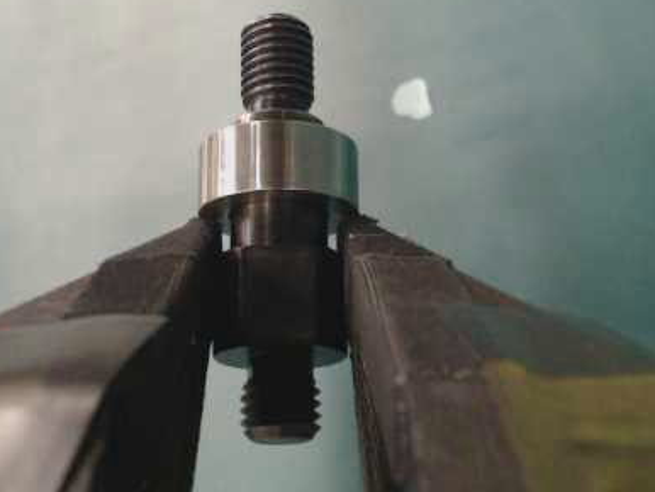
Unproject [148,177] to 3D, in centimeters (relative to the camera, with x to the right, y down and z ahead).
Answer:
(-5.4, -2.1, 32.9)

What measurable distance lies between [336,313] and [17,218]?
0.20m

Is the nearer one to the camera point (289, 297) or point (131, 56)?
point (289, 297)

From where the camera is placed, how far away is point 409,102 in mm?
326

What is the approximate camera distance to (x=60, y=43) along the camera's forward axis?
377mm

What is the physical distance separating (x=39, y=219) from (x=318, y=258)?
19.1 cm

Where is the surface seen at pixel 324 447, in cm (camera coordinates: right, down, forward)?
(-0.1, 4.7, 26.2)

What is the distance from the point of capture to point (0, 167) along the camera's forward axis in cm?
34.5

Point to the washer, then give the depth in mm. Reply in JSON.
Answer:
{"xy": [277, 163], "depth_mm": 157}

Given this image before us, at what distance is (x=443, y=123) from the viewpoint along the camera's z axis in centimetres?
31.8

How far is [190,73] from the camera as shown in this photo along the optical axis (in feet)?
1.16

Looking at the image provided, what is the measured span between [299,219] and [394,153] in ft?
0.53

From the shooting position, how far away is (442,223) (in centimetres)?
29.6

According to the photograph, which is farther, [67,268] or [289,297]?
[67,268]

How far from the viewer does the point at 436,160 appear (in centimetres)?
31.0

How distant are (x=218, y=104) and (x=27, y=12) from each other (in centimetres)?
9.8

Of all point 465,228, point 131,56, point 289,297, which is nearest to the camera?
point 289,297

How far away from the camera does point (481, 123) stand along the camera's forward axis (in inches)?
12.39

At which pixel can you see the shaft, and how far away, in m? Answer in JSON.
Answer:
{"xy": [277, 280], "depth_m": 0.155}
